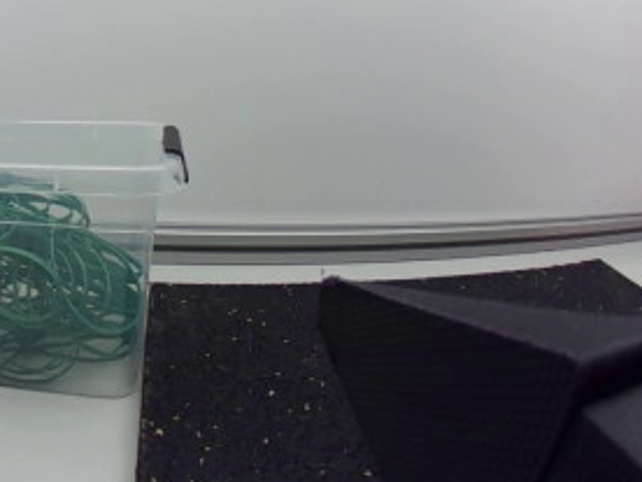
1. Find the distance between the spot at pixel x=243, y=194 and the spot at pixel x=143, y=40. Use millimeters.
222
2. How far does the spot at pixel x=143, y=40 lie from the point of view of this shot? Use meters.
0.544
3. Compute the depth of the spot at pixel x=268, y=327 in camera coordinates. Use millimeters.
464
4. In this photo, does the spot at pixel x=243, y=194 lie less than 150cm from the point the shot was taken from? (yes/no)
Yes
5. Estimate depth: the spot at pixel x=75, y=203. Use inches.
10.9
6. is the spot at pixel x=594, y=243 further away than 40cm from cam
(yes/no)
Yes
